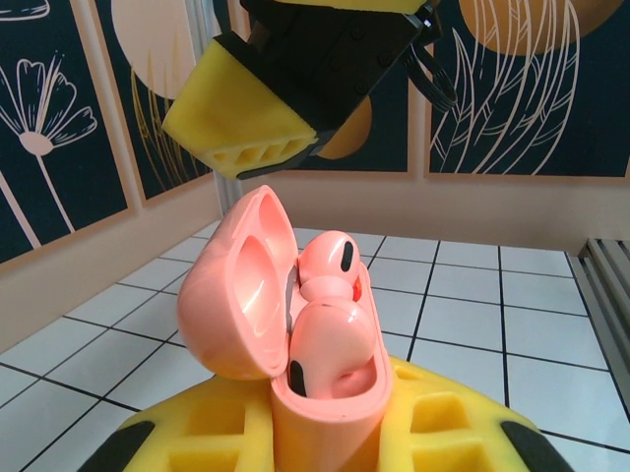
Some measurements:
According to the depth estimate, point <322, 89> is 17.3 cm from the camera.
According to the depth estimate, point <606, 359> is 41.7 cm from the camera.
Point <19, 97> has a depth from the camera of 50.1 cm.
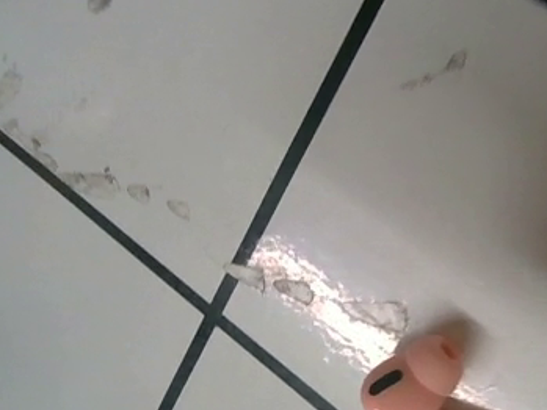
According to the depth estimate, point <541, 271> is 11.3 cm from the camera.
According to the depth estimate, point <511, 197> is 11.4 cm from the camera.
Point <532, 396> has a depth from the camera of 11.8 cm.
